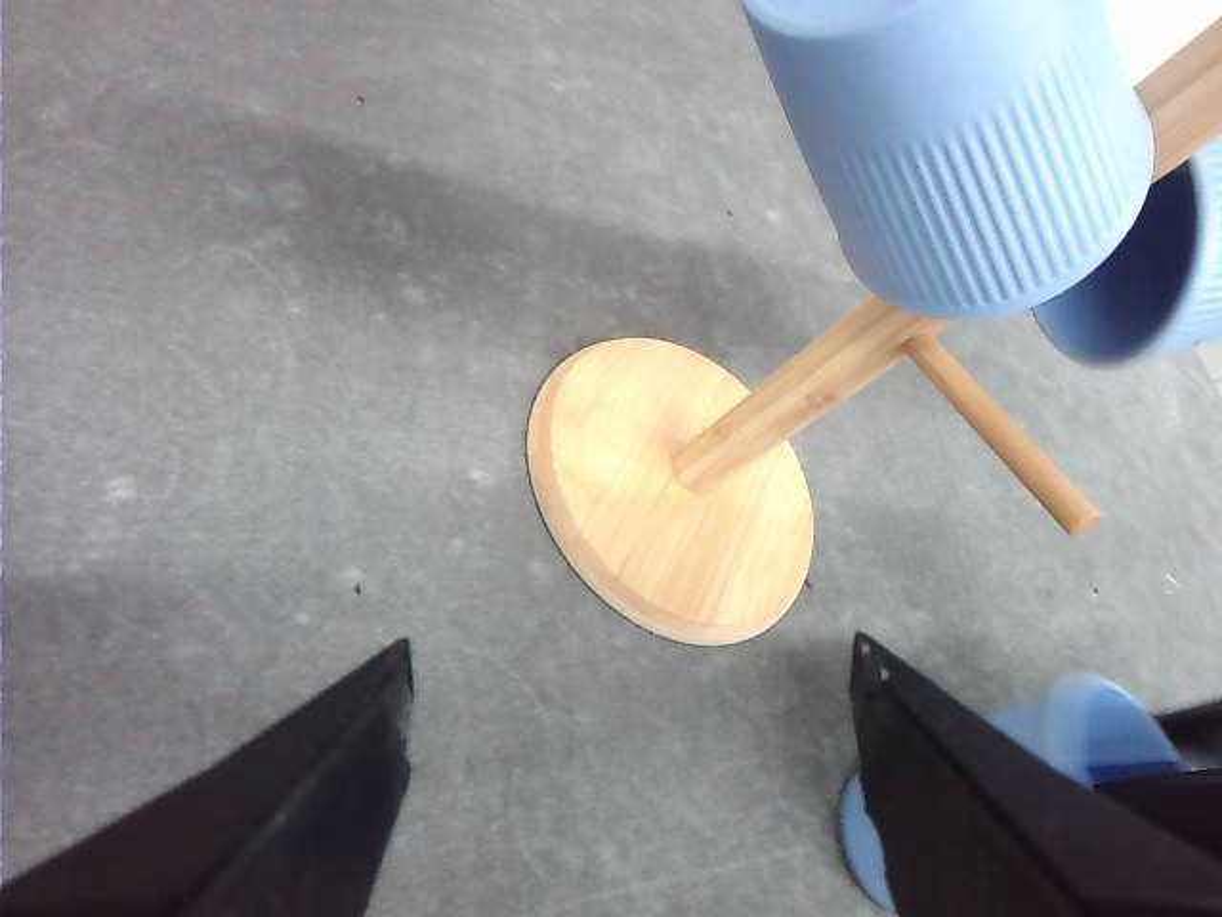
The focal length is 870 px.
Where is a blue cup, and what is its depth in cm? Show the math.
Position in the image: (974, 134)
Endpoints: (806, 159), (1152, 159)
Size in pixels = 1152 - 806 = 346 px
Actual size: about 8.1 cm
Depth = focal length * actual size / size in pixels = 870 * 8.1 / 346 = 20.4 cm
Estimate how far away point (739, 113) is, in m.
0.604
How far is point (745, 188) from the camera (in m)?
0.563
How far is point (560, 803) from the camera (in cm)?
30.7
